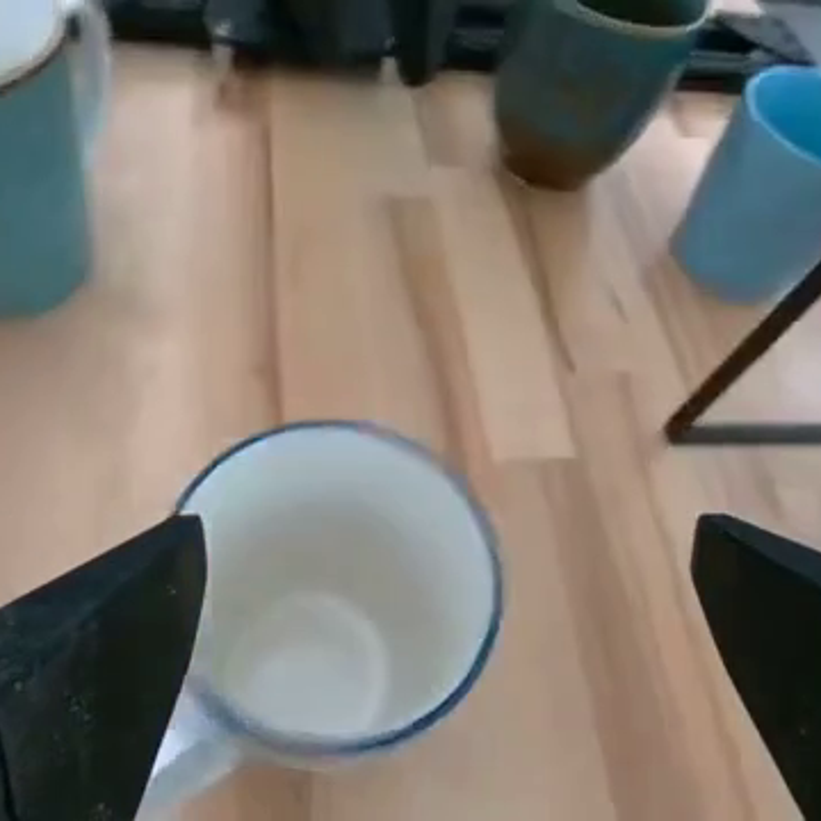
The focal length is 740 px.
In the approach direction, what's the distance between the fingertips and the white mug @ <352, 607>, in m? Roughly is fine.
0.14 m more.
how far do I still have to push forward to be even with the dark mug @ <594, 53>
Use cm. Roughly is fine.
Roughly 31 cm.
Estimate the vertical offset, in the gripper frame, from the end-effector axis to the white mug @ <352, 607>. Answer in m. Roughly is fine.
Move the gripper 0.11 m down.
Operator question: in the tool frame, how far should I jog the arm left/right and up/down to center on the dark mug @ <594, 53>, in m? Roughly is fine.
You'd move 0.09 m right and 0.09 m up.
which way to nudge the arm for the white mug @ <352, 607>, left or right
Confirmed: left.
